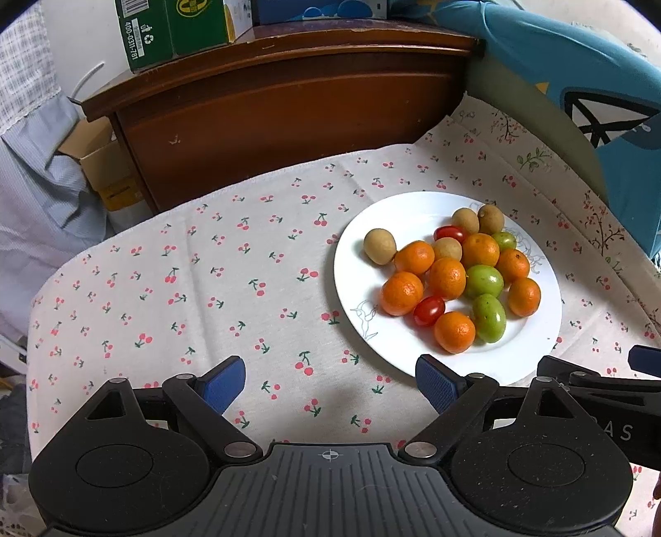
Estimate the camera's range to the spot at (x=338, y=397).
Estimated at 19.9 centimeters.
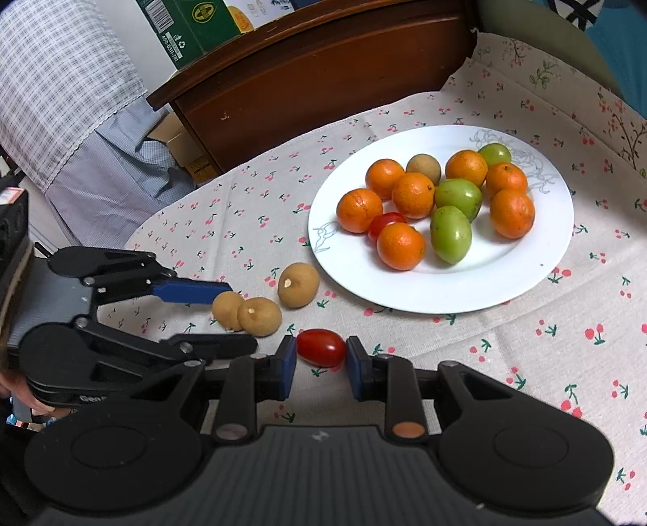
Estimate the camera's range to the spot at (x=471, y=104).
Estimated at 28.7 centimeters.
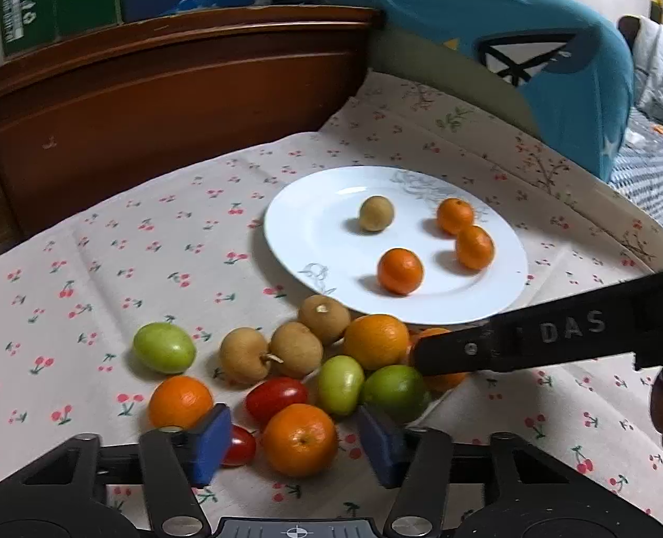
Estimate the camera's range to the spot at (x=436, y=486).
Estimated at 7.0 centimeters.
